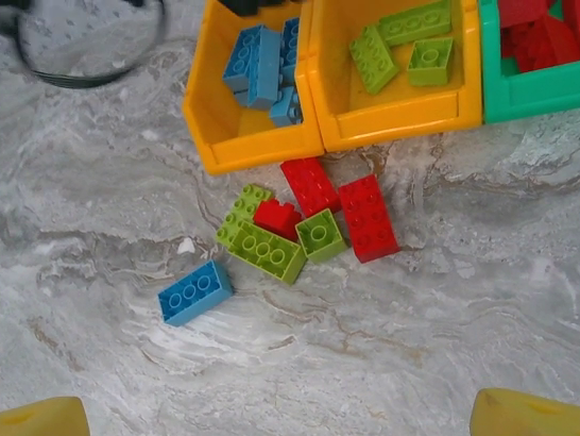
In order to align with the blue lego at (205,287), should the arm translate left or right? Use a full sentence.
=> With the gripper as reference, the blue lego at (205,287) sits to the left.
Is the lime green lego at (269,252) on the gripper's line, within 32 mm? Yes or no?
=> no
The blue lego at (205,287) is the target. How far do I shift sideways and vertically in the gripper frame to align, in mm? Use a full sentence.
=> Aligning the claw with the blue lego at (205,287) in the gripper's own frame takes 61 mm to the left and 110 mm down.
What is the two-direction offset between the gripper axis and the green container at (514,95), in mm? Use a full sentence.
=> The alignment correction needed for the green container at (514,95) in the gripper frame is 164 mm to the right and 51 mm up.
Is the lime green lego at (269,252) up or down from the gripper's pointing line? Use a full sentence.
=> To aim directly at the lime green lego at (269,252), the end effector must shift, in its own frame, down.
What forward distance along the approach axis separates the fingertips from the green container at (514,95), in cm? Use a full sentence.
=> In the gripper's forward direction, the gap from the tips to the green container at (514,95) measures 23.0 cm.
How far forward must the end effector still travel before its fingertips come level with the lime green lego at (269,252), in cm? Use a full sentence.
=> Along the gripper's pointing direction, the lime green lego at (269,252) lies ahead of the fingertips by 24.4 cm.
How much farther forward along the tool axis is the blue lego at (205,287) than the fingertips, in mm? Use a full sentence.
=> Ignoring sideways offset, the blue lego at (205,287) is ahead of the fingertips along the gripper's axis by 251 mm.
